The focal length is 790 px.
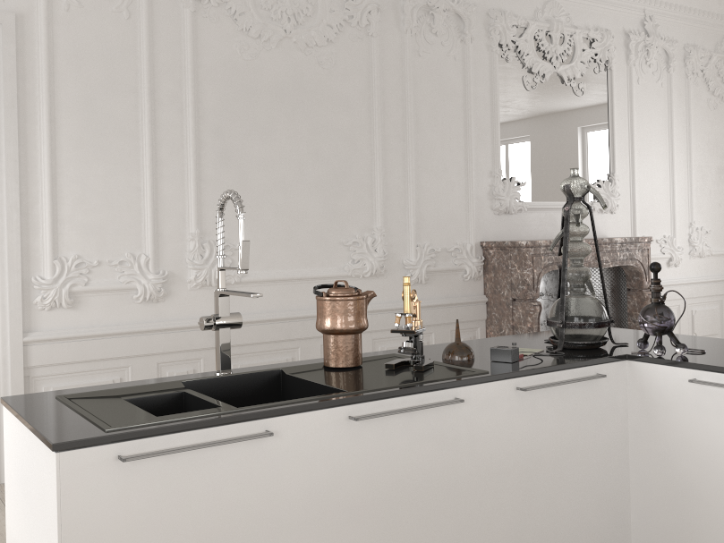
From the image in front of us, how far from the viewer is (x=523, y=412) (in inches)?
97.1

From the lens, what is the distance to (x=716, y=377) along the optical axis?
2.47 m

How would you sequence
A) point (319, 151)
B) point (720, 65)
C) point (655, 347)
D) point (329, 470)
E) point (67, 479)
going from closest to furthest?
point (67, 479), point (329, 470), point (655, 347), point (319, 151), point (720, 65)

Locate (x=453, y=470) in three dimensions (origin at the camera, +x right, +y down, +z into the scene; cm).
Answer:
(26, 57, 231)

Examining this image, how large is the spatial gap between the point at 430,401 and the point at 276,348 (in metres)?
3.12

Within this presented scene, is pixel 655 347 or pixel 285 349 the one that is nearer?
pixel 655 347

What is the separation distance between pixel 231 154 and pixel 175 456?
3461mm

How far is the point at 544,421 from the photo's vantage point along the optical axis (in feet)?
8.26

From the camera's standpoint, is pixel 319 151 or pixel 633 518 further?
pixel 319 151

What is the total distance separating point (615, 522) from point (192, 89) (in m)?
3.49

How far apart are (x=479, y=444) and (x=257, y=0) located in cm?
375

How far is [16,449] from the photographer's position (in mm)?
2056

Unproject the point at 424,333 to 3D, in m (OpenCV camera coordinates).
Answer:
(0.47, 0.46, 5.98)

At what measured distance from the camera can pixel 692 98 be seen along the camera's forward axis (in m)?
7.81

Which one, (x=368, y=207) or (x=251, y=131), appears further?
(x=368, y=207)

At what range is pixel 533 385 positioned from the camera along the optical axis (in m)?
2.49

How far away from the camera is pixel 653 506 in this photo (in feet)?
8.81

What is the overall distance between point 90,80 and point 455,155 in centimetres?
281

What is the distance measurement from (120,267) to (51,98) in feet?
3.43

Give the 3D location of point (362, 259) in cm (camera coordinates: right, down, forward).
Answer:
(0, -8, 563)

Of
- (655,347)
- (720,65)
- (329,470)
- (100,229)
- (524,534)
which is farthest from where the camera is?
(720,65)

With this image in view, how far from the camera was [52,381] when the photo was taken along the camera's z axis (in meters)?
4.49

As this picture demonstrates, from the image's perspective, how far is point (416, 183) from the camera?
5.92 m
